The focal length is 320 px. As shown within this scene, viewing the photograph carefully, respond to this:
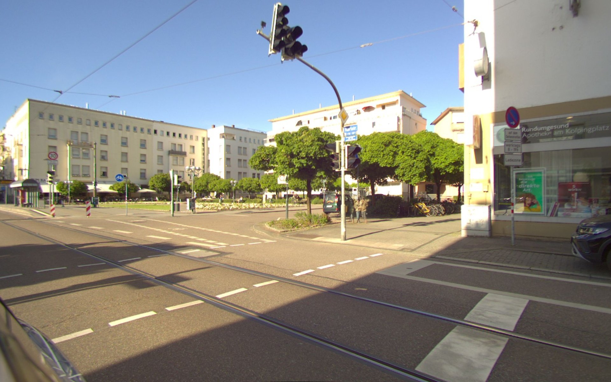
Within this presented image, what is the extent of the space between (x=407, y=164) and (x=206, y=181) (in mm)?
50554

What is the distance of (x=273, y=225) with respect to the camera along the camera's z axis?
1486 cm

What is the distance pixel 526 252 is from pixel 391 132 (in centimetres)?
1360

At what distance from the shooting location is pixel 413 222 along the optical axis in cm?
1492

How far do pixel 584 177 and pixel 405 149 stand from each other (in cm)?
1036

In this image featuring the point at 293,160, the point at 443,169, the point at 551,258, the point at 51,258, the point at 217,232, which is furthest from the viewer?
the point at 443,169

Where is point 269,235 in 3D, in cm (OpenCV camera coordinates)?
(-122, 169, 1221)

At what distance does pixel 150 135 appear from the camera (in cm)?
7341

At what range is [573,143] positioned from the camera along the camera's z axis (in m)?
8.96

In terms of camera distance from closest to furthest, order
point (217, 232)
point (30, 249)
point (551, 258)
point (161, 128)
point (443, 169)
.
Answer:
point (551, 258), point (30, 249), point (217, 232), point (443, 169), point (161, 128)

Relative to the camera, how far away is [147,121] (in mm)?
72885

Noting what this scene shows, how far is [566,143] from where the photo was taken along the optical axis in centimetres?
906

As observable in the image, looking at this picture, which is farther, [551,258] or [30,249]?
[30,249]

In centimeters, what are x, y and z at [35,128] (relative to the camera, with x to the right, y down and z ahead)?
(-4824, -1081, 5780)

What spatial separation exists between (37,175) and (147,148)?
67.9 ft

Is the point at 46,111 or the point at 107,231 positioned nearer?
the point at 107,231

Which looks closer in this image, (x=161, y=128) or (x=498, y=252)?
(x=498, y=252)

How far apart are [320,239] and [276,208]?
23.8m

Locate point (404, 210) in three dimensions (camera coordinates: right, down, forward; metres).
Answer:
(6.76, 1.31, 20.59)

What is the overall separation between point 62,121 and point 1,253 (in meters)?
66.8

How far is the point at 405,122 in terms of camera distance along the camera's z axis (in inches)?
2147

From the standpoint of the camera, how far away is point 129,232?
12.9 m

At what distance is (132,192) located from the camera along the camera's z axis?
208 feet
